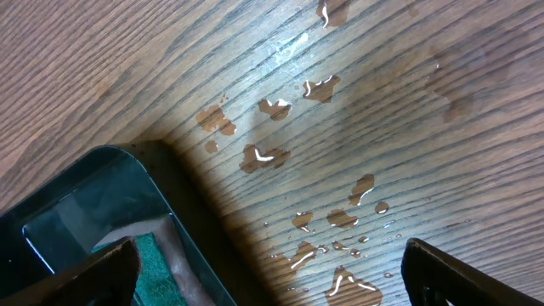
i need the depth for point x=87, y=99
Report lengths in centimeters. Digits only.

19.6

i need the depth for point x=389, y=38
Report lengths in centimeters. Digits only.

15.0

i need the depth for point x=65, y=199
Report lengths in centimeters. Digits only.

22.0

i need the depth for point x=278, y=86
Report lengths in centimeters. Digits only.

16.8

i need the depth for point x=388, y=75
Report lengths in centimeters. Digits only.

15.4

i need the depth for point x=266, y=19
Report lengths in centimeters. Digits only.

15.9

